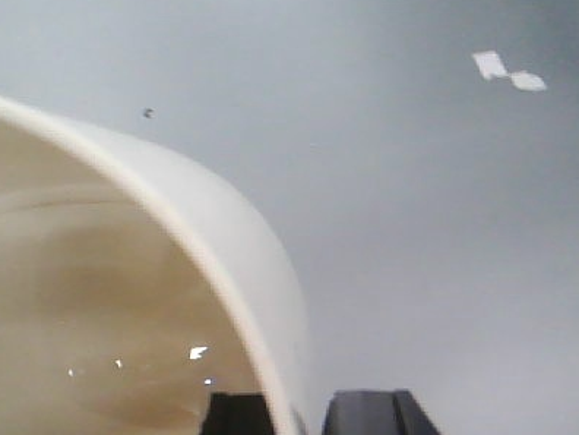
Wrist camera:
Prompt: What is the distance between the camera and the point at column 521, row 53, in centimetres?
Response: 144.1 centimetres

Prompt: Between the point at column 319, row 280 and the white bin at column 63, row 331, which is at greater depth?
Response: The point at column 319, row 280

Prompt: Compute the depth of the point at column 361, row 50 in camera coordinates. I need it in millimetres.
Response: 1484 millimetres

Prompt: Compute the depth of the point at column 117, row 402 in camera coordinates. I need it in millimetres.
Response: 191 millimetres

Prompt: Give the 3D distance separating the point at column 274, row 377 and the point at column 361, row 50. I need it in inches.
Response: 56.7 inches

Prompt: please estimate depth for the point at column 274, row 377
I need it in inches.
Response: 3.9 inches

